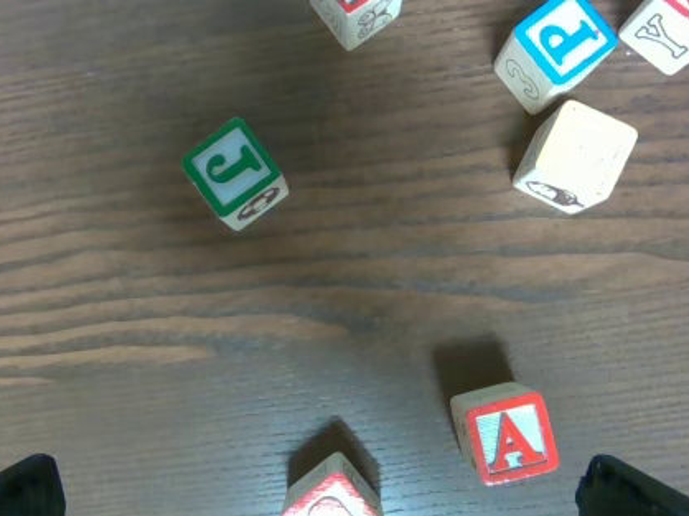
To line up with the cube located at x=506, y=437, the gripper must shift right.
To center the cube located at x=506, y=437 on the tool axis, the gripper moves 7.2cm to the right and 6.2cm down.
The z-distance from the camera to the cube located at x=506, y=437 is 19.8cm.
